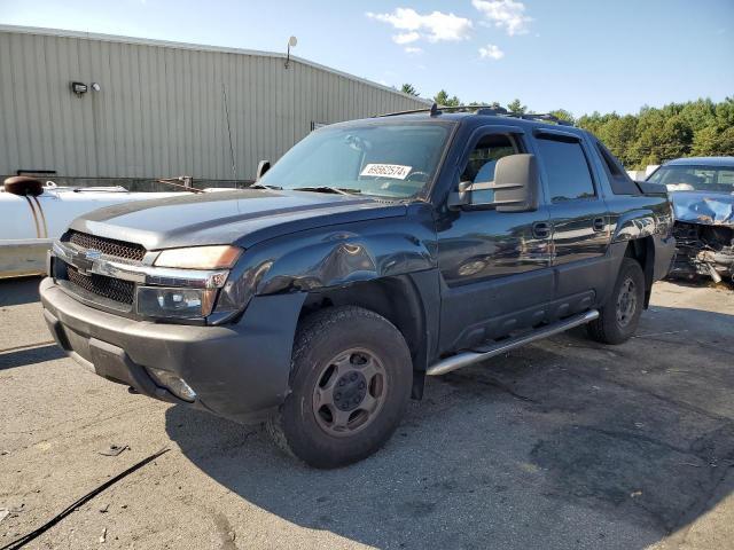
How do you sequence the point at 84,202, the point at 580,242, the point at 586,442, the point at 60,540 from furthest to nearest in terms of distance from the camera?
the point at 84,202 → the point at 580,242 → the point at 586,442 → the point at 60,540

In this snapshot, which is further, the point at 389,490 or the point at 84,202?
the point at 84,202

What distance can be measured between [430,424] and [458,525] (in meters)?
1.02

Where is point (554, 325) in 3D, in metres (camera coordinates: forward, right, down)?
(4.17, 1.39, 0.38)

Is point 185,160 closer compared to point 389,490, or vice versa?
point 389,490

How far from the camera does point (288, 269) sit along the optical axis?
2.50 m

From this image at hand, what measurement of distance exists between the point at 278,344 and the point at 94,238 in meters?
1.21

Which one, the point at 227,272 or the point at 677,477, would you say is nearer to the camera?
the point at 227,272

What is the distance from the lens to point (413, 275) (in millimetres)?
3043

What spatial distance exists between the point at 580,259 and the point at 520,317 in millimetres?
877

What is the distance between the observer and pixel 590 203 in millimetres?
4457

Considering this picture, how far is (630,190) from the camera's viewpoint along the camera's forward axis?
510 cm

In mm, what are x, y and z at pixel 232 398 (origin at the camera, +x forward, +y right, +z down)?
(2436, -584, 534)

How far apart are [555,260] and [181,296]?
272cm

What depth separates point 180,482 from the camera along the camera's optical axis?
2.77 m

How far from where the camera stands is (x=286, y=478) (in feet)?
9.30

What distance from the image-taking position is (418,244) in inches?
120

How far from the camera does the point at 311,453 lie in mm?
2760

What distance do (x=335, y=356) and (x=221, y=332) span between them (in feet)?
2.04

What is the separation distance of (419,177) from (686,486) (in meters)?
2.17

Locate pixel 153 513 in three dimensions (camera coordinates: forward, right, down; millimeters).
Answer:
(2502, -951, 1064)

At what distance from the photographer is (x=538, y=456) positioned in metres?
3.13

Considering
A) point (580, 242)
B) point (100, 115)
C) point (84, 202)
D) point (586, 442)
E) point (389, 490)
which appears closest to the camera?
point (389, 490)
